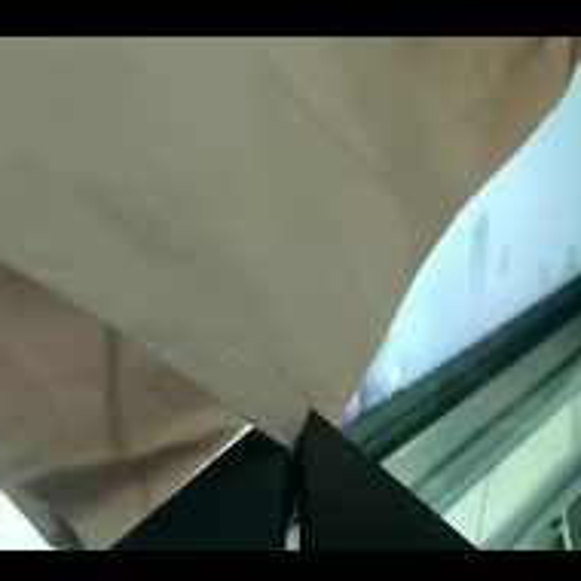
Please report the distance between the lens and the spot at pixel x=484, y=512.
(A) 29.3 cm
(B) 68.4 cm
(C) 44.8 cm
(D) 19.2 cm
(C)
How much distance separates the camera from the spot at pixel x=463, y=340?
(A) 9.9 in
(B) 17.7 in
(B)
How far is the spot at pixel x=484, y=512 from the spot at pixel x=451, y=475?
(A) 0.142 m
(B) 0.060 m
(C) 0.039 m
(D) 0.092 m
(C)
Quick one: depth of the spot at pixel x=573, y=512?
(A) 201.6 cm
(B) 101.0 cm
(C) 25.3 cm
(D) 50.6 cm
(D)
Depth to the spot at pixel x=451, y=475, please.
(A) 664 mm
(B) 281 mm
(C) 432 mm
(C)
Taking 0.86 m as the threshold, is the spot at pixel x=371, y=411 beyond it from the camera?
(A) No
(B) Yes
(A)
